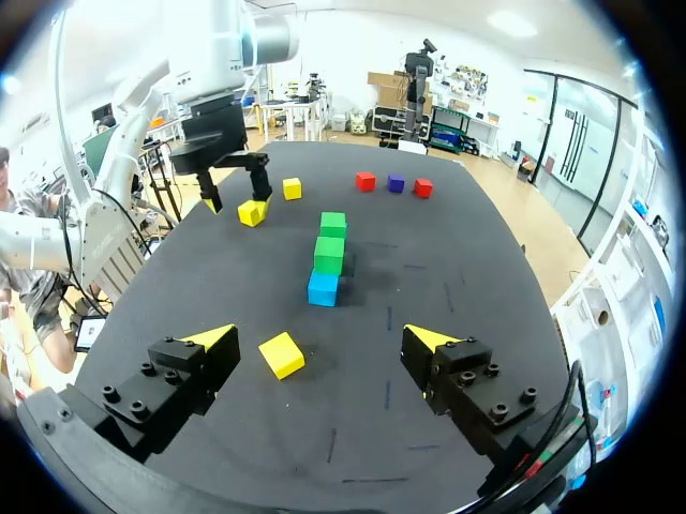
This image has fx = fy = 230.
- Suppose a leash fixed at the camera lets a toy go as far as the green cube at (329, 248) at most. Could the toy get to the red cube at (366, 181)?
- no
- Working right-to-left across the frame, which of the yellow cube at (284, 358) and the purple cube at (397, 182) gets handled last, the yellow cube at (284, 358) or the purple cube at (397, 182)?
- the yellow cube
